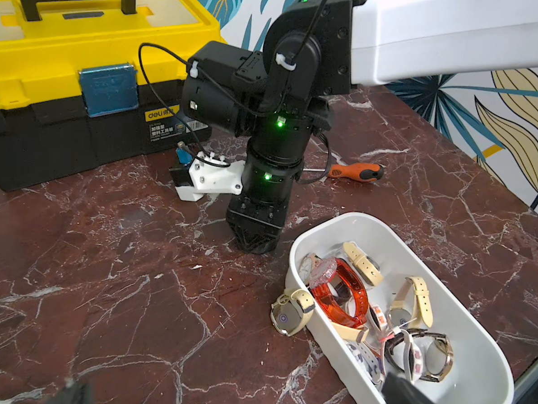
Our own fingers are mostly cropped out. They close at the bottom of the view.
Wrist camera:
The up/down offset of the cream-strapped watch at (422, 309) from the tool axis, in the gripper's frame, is 0.162 meters down.
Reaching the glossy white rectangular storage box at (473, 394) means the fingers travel 0.269 meters right, 0.232 meters down and 0.159 meters forward.
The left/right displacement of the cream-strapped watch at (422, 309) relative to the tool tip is 0.220 meters right.
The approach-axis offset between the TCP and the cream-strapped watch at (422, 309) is 0.211 meters.
